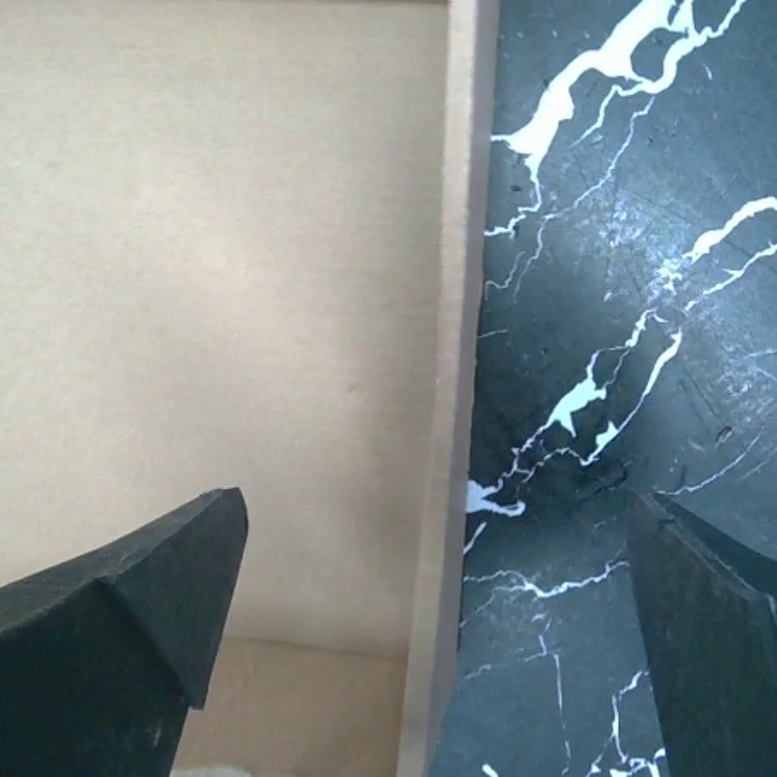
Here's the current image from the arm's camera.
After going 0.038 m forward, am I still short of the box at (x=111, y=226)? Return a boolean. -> true
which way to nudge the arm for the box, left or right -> left
